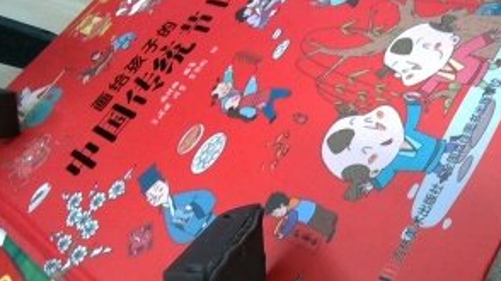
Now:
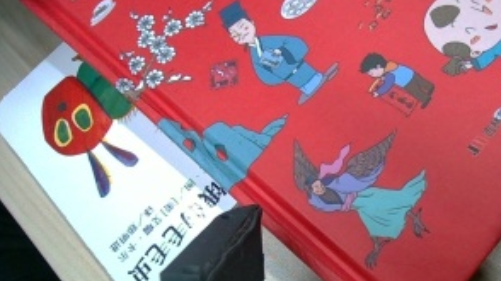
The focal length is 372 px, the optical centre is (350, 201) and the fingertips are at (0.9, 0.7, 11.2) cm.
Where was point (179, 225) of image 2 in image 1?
out of view
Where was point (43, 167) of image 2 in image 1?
out of view
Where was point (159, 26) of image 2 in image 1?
[85, 202]
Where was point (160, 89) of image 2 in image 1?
[83, 265]
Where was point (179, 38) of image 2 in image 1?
[103, 210]
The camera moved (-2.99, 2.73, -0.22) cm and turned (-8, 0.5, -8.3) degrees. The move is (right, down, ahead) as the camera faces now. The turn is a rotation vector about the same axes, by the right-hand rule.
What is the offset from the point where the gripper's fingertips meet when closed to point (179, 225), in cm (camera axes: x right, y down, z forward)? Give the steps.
In image 1: out of view, so can't triangulate
Depth by eye ≈ 12.6 cm
Right of the camera = (x - centre x) · depth / focal length = (179 - 350) · 12.6 / 372 = -5.8 cm
Down from the camera = (y - centre y) · depth / focal length = (225 - 201) · 12.6 / 372 = 0.8 cm
Offset = (right, down, depth) - fingertips = (-5.8, 0.8, 12.6) - (0.9, 0.7, 11.2) = (-6.7, 0.1, 1.4) cm
Between the fingers? no
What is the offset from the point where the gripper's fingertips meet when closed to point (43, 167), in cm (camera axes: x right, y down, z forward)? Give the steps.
In image 1: out of view, so can't triangulate
Depth by eye ≈ 14.6 cm
Right of the camera ≈ -12.2 cm
Down from the camera ≈ -1.4 cm
Offset = (right, down, depth) - fingertips = (-12.2, -1.4, 14.6) - (0.9, 0.7, 11.2) = (-13.1, -2.1, 3.4) cm
Between the fingers? no
